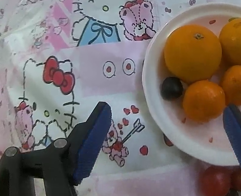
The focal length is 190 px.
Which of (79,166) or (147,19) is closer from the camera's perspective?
(79,166)

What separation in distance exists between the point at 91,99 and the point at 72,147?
11.7 centimetres

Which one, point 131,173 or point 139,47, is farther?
point 139,47

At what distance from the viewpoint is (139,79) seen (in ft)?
0.66

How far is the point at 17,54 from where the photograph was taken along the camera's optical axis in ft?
0.72

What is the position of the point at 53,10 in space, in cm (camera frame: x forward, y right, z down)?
(22.5, -9.8, -11.2)

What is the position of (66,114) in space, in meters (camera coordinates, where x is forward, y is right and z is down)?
(0.196, -0.058, 0.019)

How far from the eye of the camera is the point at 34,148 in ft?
0.63

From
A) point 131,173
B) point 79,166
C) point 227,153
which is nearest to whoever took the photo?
point 79,166

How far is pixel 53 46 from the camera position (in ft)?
0.70

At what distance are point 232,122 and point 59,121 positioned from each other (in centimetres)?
16.9

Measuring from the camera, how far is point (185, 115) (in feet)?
0.62

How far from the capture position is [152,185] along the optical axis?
0.18 metres

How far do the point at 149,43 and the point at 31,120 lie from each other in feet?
0.55

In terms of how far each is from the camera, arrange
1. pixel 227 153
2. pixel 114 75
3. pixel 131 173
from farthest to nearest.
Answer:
1. pixel 114 75
2. pixel 131 173
3. pixel 227 153

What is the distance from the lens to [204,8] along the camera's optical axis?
19.5 cm

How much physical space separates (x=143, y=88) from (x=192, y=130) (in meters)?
0.07

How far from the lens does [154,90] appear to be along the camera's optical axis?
0.19 metres

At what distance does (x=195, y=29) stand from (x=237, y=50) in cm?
5.1

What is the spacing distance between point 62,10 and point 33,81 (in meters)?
0.10

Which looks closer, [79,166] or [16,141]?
[79,166]

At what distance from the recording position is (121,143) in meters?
0.18

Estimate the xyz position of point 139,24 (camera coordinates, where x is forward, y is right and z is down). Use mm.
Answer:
(215, 21, -89)
